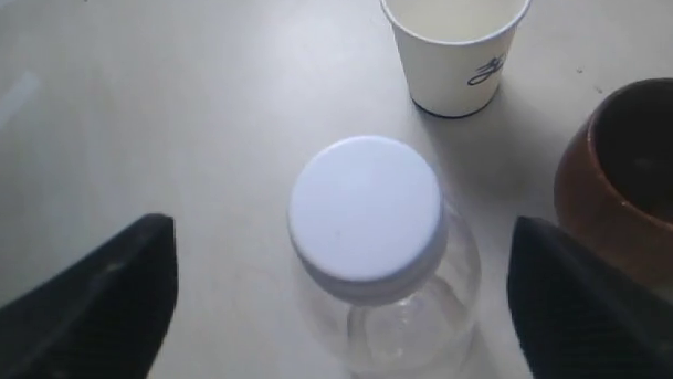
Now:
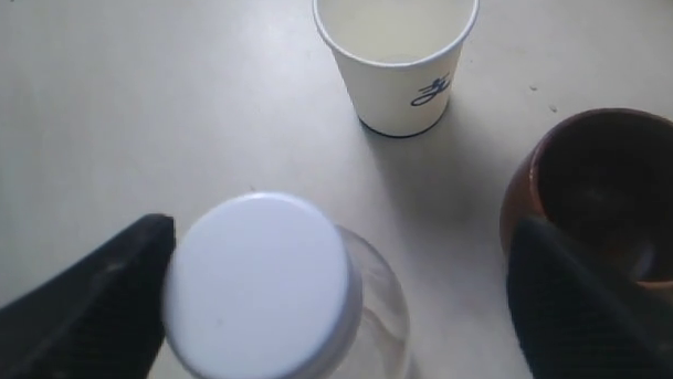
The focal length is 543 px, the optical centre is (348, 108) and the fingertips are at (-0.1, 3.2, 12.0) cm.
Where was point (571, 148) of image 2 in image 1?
[624, 118]
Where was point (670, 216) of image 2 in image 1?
out of view
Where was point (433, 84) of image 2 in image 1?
[490, 63]
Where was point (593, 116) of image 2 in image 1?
[645, 85]
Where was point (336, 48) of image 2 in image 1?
[400, 28]
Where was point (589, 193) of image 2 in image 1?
[641, 162]
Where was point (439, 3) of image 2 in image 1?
out of view
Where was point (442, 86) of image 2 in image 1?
[497, 66]
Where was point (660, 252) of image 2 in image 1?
out of view
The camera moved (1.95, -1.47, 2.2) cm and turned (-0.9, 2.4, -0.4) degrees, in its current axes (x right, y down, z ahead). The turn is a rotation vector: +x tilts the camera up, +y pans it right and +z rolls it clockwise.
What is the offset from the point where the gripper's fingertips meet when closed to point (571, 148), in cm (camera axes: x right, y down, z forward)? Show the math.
Same point in image 1: (624, 118)
Lens distortion: small
With the camera's turn undone = (624, 118) rotated by (0.9, -2.4, 0.4) degrees = (596, 111)
Parallax in y = 111 − 148 = -37 px
Pixels from centre = 111 − 108 = 3 px
Depth = (focal length × move down − pixels from centre × move ahead) ÷ parallax = (543 × (-1.47) − 3 × 2.2) ÷ (-37) = (-798.21 − 6.6) ÷ (-37) = -804.81 ÷ (-37) = 21.8 cm
Right of the camera = (x − centre x) × depth ÷ focal length = (571 − 348) × 21.8 ÷ 543 = 9.0 cm
Down from the camera = (y − centre y) × depth ÷ focal length = (148 − 108) × 21.8 ÷ 543 = 1.6 cm
Offset = (right, down, depth) − fingertips = (9.0, 1.6, 21.8) − (-0.1, 3.2, 12.0) = (9.1, -1.6, 9.8) cm
Between the fingers? no
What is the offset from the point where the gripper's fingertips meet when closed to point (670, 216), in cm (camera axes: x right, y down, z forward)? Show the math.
Same point in image 1: out of view, so can't triangulate
Depth ≈ 21.6 cm
Right of the camera ≈ 12.6 cm
Down from the camera ≈ 4.2 cm
Offset = (right, down, depth) − fingertips = (12.6, 4.2, 21.6) − (-0.1, 3.2, 12.0) = (12.7, 1.0, 9.6) cm
Between the fingers? no
